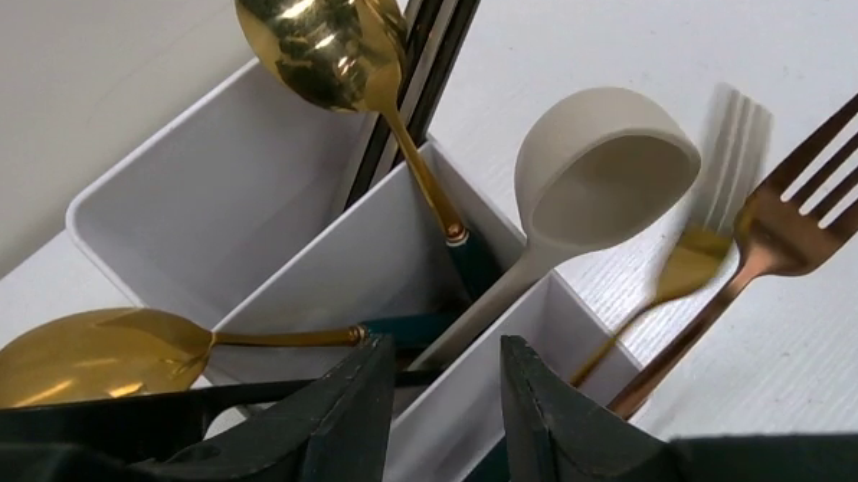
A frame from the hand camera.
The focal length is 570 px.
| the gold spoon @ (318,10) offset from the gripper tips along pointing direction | 0.055 m |
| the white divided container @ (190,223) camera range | 0.182 m |
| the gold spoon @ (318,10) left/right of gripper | left |
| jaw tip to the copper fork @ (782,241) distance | 0.097 m |
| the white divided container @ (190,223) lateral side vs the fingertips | left |
